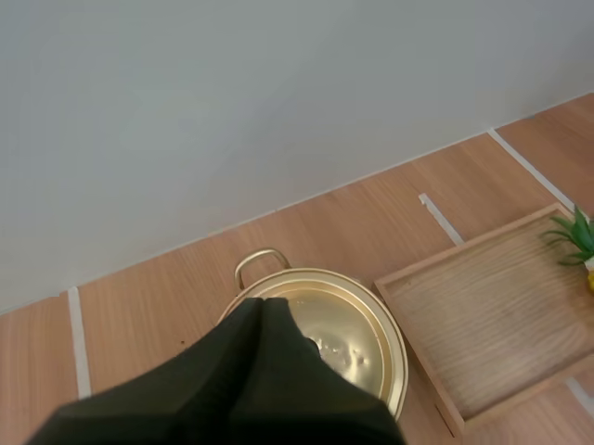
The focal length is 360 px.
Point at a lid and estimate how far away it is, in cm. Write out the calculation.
Position in the image: (348, 328)
Endpoints: (234, 272), (407, 367)
Size in pixels = √((407 - 234)² + (367 - 272)²) = 197 px
True size ≈ 17.3 cm
Distance = focal length × true size / size in pixels = 360 × 17.3 / 197 = 31.6 cm
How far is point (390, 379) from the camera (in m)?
0.295
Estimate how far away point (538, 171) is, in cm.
50.1
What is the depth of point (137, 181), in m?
0.338
